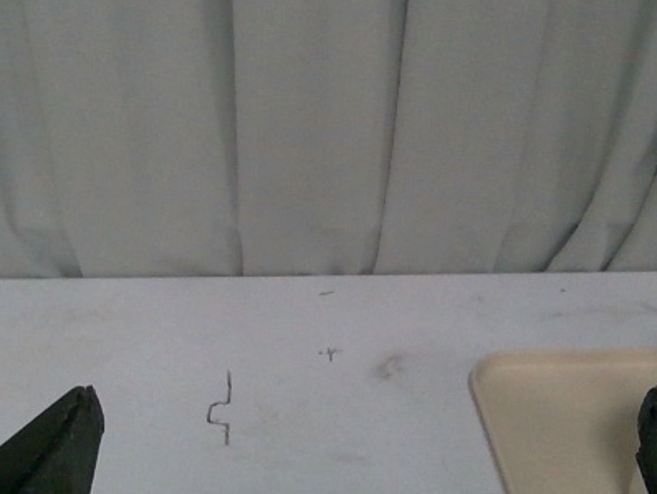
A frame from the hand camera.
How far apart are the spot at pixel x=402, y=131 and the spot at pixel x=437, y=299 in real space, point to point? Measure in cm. 15.7 centimetres.
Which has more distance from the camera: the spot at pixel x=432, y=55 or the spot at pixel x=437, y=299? The spot at pixel x=437, y=299.
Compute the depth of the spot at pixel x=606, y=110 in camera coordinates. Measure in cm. 52.0 centimetres.
